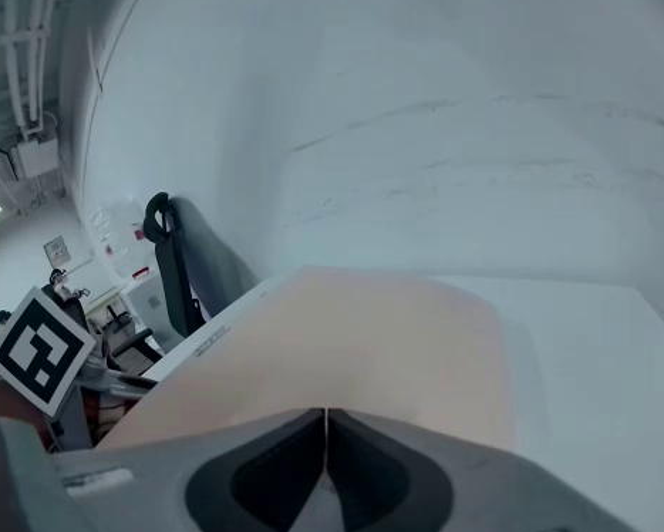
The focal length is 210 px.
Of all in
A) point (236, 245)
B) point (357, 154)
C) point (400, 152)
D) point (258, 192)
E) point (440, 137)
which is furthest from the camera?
point (236, 245)

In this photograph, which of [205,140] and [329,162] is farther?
[205,140]

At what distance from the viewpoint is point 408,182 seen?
38.8cm

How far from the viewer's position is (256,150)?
51.1cm

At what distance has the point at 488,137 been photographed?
0.291 metres

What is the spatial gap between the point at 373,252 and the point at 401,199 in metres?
0.130

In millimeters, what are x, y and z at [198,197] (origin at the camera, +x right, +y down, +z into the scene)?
(-478, -262, 697)

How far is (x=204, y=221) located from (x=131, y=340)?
0.761 meters

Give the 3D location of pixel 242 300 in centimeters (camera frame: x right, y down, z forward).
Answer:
(-23.9, 8.9, 53.8)

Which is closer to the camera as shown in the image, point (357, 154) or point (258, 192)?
point (357, 154)

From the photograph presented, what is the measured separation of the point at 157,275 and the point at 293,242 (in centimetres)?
101.8

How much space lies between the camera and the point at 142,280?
97.8cm

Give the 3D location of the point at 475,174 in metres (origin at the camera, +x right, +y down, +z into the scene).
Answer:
(0.245, -0.164, 0.325)

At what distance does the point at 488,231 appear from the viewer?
34.7cm

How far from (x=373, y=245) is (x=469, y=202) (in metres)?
0.212

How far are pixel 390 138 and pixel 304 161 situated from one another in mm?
193

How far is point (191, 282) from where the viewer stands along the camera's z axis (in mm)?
1034

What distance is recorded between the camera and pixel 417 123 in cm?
33.8

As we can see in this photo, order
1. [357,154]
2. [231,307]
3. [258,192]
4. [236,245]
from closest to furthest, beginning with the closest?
[357,154] → [231,307] → [258,192] → [236,245]

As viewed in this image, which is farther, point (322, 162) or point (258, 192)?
point (258, 192)

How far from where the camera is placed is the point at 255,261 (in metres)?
0.693

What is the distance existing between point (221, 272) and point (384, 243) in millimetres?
687

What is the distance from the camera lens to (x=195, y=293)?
1069 millimetres
